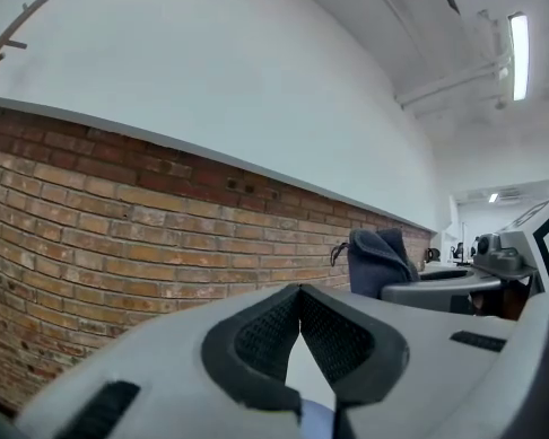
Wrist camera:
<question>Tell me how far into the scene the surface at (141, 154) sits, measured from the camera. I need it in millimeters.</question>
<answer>495 mm</answer>
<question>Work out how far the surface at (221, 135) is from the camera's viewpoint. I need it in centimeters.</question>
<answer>49.4 cm</answer>
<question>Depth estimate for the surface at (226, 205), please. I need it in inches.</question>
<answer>25.6 in</answer>
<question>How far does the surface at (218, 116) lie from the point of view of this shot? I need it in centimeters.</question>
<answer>48.6 cm</answer>
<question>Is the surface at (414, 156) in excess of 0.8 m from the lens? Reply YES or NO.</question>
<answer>YES</answer>
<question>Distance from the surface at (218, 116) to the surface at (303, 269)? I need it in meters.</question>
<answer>0.745 m</answer>
